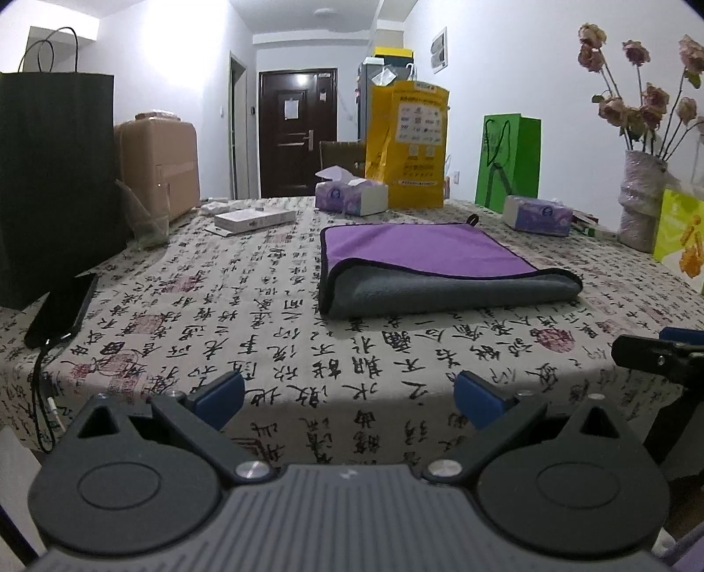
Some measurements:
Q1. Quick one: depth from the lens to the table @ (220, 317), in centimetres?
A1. Roughly 28.3 cm from the viewpoint.

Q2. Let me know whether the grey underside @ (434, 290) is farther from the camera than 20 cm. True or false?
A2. true

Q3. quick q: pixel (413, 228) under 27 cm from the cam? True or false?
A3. false

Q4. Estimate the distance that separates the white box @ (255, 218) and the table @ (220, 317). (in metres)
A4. ~0.318 m

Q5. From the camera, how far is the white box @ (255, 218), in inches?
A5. The white box @ (255, 218) sits about 21.9 in away.

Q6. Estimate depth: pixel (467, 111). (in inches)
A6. Pixel (467, 111) sits about 69.8 in away.

